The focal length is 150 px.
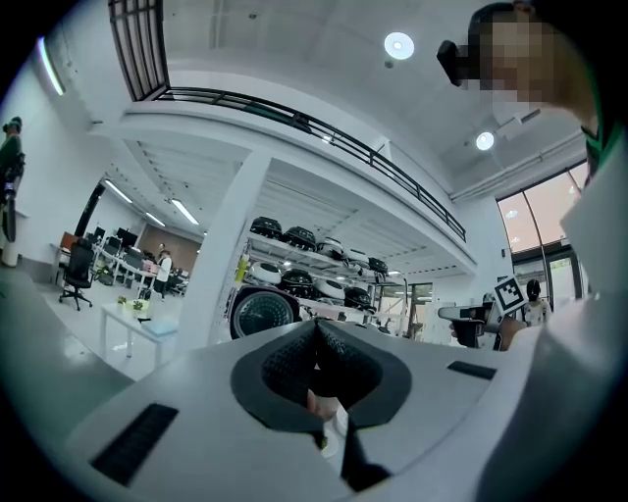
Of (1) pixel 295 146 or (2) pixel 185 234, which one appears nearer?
(1) pixel 295 146

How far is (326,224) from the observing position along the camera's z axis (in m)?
2.981

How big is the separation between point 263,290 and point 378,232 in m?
2.808

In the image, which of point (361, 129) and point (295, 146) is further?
point (361, 129)

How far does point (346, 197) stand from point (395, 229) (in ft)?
4.802

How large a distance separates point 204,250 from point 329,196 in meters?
1.735

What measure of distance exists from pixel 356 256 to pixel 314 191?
119.3 centimetres

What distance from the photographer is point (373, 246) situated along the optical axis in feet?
11.602

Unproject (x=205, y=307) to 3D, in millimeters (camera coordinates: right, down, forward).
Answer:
(-758, 391, 871)

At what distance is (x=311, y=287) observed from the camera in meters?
1.367

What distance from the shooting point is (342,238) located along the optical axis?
135.04 inches

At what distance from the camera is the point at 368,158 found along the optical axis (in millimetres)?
2228

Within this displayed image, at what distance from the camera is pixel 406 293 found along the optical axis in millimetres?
1723

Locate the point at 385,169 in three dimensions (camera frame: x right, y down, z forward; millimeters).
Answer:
(1277, -1486, 2305)

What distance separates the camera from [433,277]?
4.201 metres

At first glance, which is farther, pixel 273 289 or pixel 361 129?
pixel 361 129

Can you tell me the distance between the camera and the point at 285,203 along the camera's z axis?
2.568 metres

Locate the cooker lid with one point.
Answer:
(263, 315)
